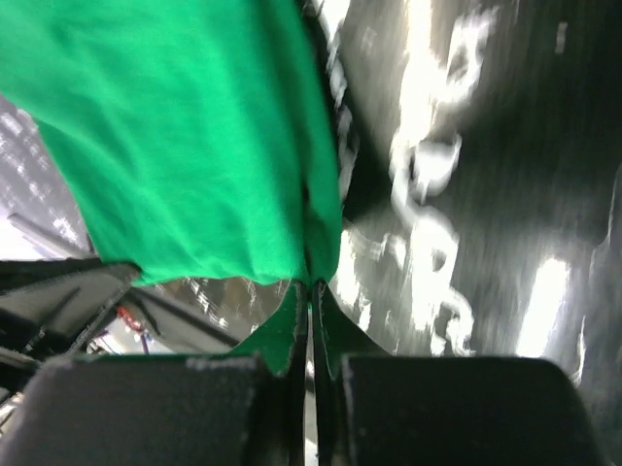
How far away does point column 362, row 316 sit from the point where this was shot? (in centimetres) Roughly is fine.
21
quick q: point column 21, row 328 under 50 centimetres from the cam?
yep
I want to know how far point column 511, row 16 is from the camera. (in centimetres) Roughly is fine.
9
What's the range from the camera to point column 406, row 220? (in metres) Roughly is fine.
0.15
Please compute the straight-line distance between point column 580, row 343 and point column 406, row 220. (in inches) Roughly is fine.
3
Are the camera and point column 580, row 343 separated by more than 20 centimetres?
nope
